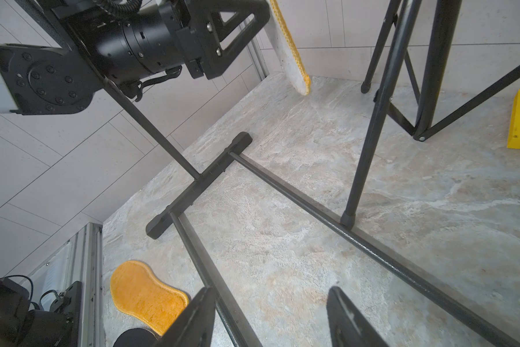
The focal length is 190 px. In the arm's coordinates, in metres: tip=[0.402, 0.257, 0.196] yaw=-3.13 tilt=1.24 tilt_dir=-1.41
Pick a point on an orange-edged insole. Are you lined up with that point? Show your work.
Orange-edged insole: pixel (154, 302)
Going straight down, the gripper lands at: (329, 341)
Error right in the image: about -0.289 m
Error up in the image: about 0.057 m
Image right, in the arm's axes = (cos(yaw), sin(yaw)) = (cos(-3.13), sin(-3.13)) = (-1.000, -0.012)
Image up, in the arm's axes = (-sin(yaw), cos(yaw)) = (0.012, -1.000)
Move = error right * image right + error up * image up = -0.289 * (-1.000, -0.012) + 0.057 * (0.012, -1.000) = (0.290, -0.054) m
Target = tip + move = (0.402, 0.257) + (0.290, -0.054) = (0.692, 0.203) m
Length of the move = sqrt(0.290^2 + (-0.054)^2) = 0.295 m
Lined up (within 0.02 m)? 0.295 >= 0.02, so no
